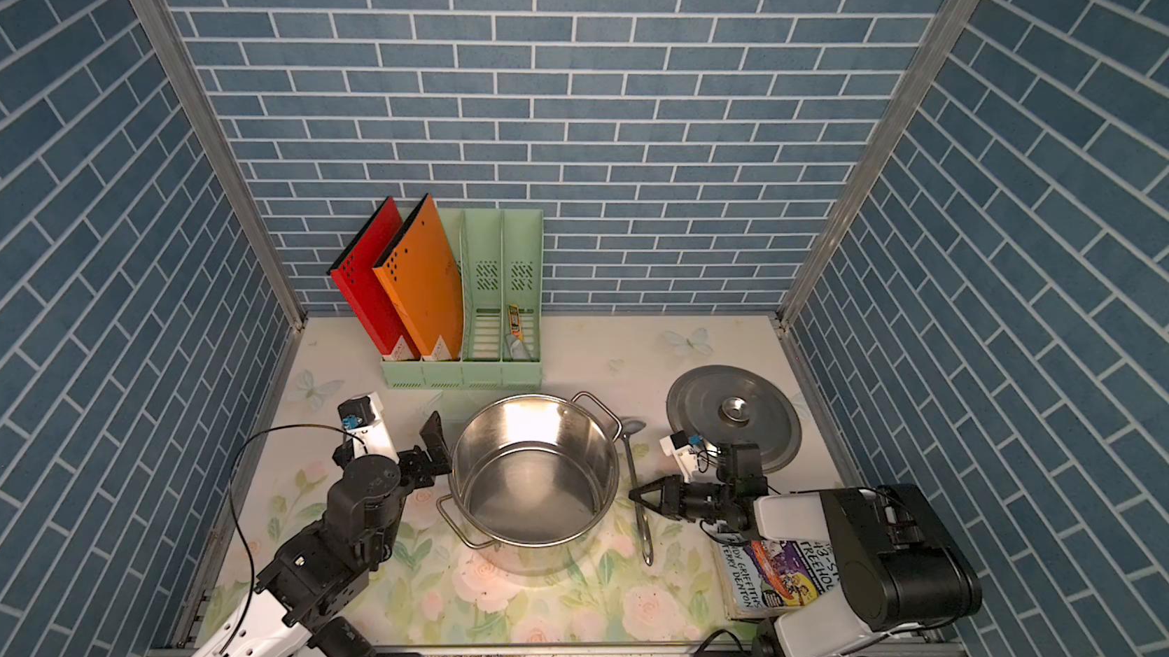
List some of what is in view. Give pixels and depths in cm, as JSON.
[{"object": "red folder", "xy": [354, 269], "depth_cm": 90.6}, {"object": "small item in organizer", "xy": [519, 348], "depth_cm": 114.7}, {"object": "green file organizer", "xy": [502, 256], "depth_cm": 112.5}, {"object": "orange folder", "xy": [420, 273], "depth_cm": 90.9}]
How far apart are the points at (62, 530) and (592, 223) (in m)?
0.96
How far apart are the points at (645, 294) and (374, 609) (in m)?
0.86
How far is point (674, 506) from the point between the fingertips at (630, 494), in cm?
10.8
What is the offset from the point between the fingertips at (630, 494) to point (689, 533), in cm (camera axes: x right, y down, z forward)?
10.1, 6.6, -0.8
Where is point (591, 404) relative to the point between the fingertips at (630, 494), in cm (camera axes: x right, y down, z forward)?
-7.5, -16.3, -4.6
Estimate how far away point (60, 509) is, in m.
0.62
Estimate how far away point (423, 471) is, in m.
0.64
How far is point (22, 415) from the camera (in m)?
0.57
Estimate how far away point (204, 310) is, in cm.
90.4
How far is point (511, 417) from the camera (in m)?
0.79
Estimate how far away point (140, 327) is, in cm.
75.3
